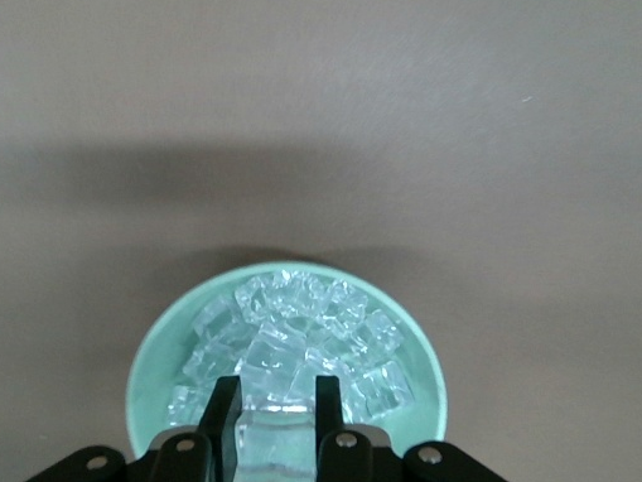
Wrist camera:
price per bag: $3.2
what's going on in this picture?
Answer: a black gripper is positioned over a pale green round container filled with clear ice-like cubes on a plain greyish surface.
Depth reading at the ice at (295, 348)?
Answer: The ice at (295, 348) sits 21.6 centimetres from the camera.
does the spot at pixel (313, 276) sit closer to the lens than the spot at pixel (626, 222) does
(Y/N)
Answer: Y.
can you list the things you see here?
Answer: a bowl, clear cubes, black gripper fingers
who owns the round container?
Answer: can't tell from the photo
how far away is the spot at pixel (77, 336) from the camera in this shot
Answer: The spot at pixel (77, 336) has a depth from the camera of 24.9 centimetres.
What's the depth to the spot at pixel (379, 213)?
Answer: The distance between the camera and the spot at pixel (379, 213) comes out to 23.9 centimetres.
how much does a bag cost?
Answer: $3.2
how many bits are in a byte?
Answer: eight bits
